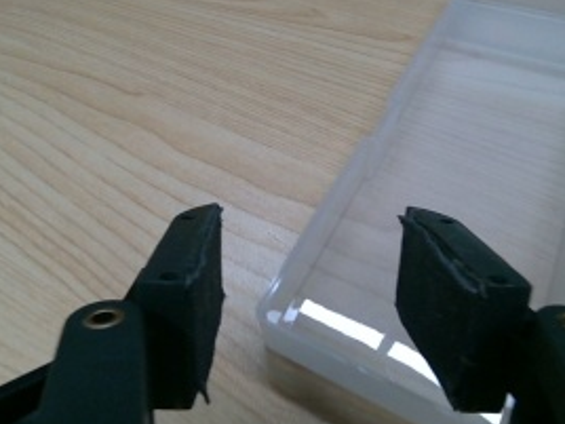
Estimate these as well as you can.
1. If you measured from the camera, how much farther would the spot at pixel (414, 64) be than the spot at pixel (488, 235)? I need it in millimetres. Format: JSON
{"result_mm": 55}
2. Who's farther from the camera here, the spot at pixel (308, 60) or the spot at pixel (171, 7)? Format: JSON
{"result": "spot at pixel (171, 7)"}
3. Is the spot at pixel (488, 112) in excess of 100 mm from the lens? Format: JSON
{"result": true}
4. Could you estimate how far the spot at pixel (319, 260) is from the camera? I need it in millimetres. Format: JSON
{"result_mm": 147}
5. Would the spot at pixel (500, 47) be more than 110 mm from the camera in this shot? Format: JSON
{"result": true}
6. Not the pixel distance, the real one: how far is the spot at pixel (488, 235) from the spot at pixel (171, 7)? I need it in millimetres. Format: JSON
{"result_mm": 198}
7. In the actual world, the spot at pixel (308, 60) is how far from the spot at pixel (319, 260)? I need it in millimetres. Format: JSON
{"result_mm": 108}
